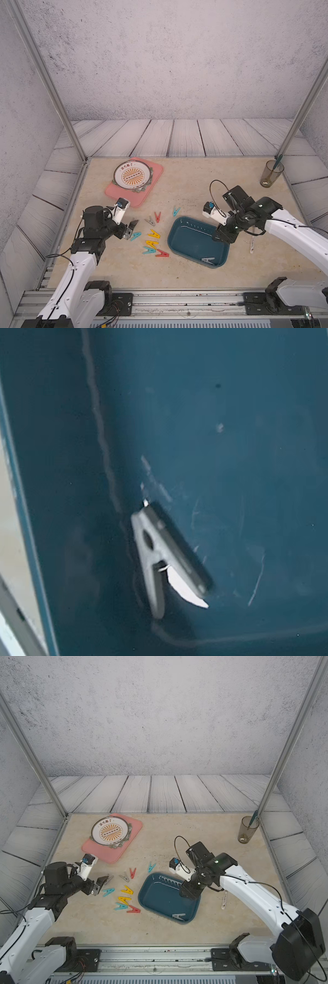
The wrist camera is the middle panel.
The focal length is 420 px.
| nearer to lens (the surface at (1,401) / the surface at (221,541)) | surface at (1,401) |
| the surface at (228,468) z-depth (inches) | 8.8 |
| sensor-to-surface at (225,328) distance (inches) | 8.4 |
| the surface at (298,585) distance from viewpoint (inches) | 8.7 |
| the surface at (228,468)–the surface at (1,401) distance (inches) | 4.4 |
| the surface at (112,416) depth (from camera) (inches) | 9.4 |
